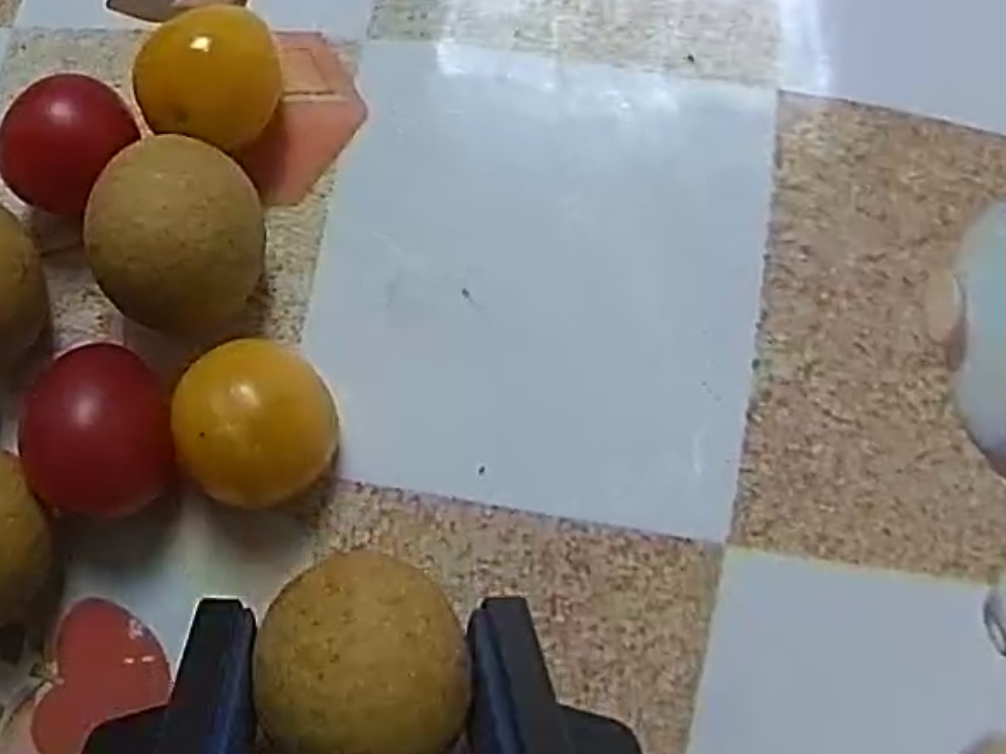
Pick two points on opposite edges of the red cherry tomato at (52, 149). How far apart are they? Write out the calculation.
Real size ≈ 2.1 cm
Edge pixels: (19, 196), (102, 82)
Apparent size = √((102 − 19)² + (196 − 82)²) = 141 px
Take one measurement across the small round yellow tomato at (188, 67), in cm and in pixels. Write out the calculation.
Real size ≈ 2.2 cm
Edge pixels: (135, 56), (283, 89)
Apparent size = √((283 − 135)² + (89 − 56)²) = 152 px
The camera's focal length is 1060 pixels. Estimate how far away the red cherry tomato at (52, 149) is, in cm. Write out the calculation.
Distance from the camera = focal length × real size / apparent size = 1060 × 2.1 / 141 = 15.8 cm
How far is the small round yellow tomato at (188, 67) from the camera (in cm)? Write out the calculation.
Distance from the camera = focal length × real size / apparent size = 1060 × 2.2 / 152 = 15.3 cm
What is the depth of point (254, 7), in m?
0.162
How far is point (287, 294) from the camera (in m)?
0.152
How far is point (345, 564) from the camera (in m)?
0.120
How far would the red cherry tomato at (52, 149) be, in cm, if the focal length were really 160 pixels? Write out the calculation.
Distance from the camera = focal length × real size / apparent size = 160 × 2.1 / 141 = 2.4 cm
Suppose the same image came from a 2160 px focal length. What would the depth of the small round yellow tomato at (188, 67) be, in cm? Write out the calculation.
Distance from the camera = focal length × real size / apparent size = 2160 × 2.2 / 152 = 31.3 cm
